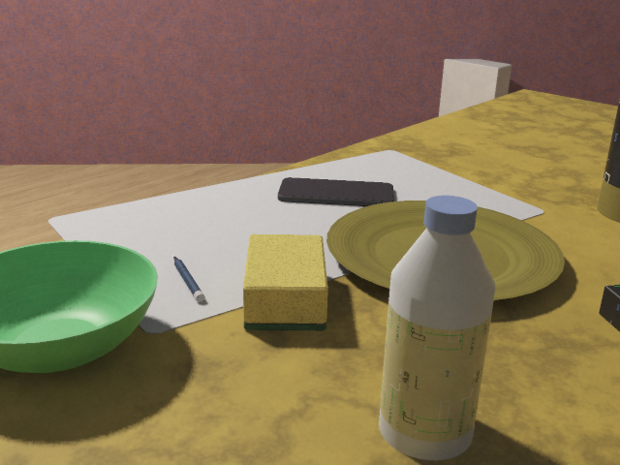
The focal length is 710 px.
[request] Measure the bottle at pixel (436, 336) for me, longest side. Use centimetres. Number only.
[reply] 17.1
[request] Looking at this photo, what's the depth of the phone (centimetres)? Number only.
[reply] 86.6
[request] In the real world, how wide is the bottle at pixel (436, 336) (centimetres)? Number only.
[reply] 6.1
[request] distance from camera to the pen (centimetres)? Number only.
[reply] 65.0
